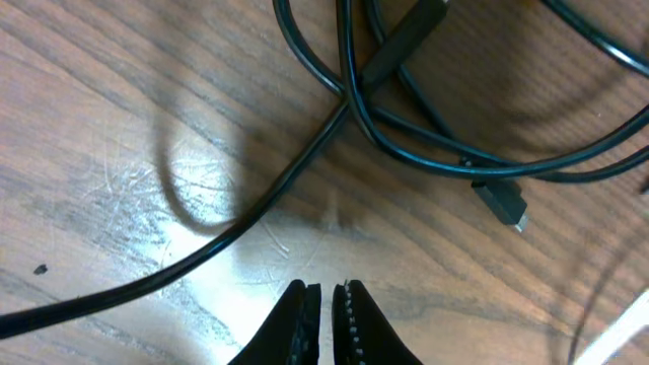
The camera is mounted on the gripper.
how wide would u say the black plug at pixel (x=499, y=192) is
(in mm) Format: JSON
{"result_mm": 14}

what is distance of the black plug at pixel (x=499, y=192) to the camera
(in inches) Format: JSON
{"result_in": 4.6}

